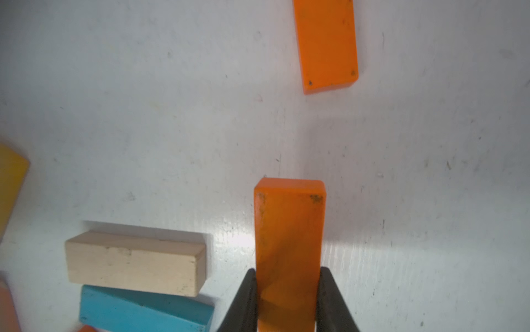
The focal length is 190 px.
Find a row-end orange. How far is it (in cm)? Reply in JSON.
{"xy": [326, 43], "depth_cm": 9.3}
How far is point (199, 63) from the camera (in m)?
0.11
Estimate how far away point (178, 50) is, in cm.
10.7
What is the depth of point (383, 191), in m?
0.11
